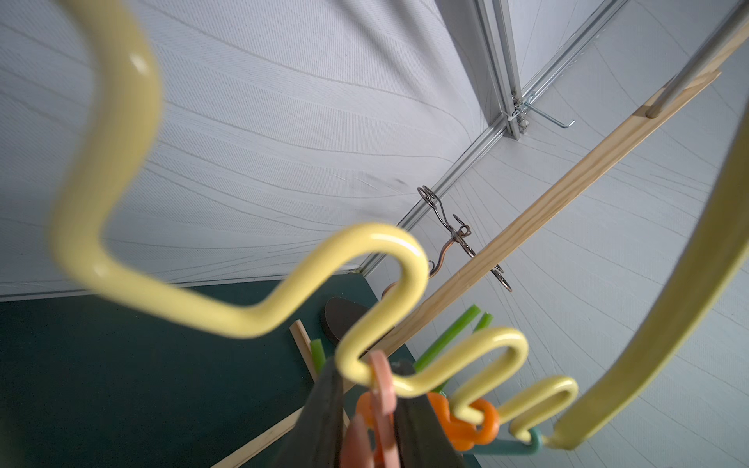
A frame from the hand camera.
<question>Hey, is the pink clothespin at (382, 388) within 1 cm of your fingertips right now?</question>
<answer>no</answer>
